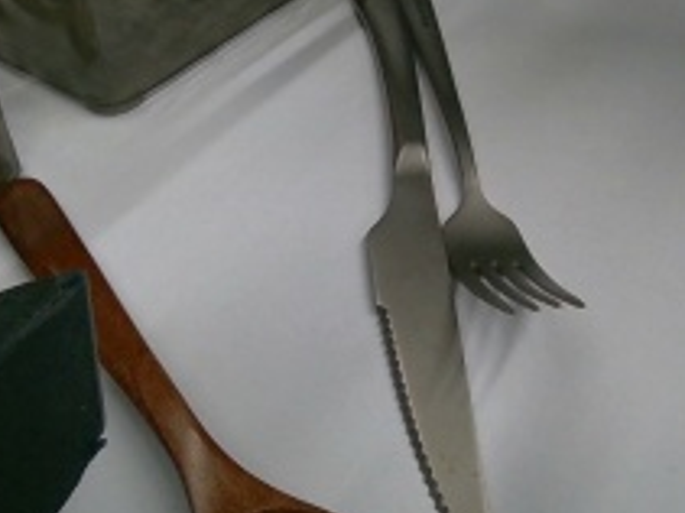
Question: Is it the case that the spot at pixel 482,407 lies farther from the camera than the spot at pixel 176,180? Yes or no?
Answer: no

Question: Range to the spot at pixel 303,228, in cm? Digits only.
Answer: 20.0

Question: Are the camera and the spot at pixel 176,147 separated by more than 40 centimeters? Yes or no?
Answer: no

